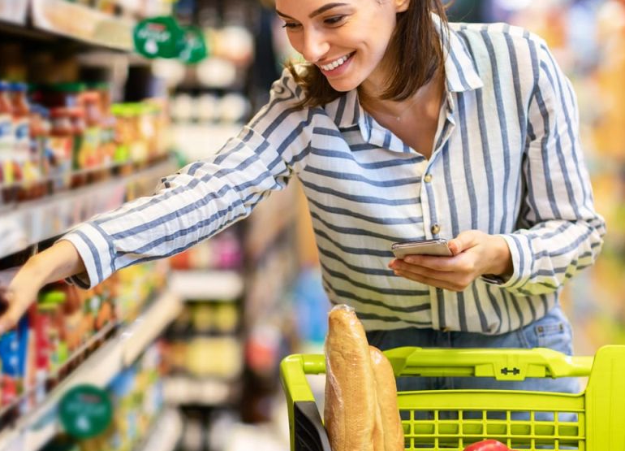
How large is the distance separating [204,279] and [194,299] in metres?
0.27

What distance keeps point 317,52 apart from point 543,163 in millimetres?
449

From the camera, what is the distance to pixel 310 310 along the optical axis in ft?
26.5

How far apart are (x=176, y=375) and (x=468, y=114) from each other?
361 centimetres

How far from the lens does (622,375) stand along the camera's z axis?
184cm

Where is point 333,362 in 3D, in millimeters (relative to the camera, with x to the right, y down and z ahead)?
(28, 183, 1636)

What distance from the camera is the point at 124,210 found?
1833 mm

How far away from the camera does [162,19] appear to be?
2.88m

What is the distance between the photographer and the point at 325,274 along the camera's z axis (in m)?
2.28

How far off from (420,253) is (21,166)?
36.9 inches

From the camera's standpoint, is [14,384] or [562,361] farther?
[14,384]

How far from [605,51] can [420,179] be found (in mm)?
8617

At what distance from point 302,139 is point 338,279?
11.3 inches

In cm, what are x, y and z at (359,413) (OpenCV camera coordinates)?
(6, 25, 160)

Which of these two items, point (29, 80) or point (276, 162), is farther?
point (29, 80)

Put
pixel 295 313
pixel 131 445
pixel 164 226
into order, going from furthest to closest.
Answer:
pixel 295 313 → pixel 131 445 → pixel 164 226

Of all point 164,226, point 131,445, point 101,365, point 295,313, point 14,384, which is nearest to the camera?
point 164,226

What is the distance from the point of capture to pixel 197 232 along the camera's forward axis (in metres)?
1.92

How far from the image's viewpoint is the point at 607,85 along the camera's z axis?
9.63 metres

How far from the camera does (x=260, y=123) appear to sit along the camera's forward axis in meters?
2.09

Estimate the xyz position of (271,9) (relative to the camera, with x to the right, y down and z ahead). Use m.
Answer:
(-0.25, -1.29, 7.30)

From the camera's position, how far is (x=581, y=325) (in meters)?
10.3
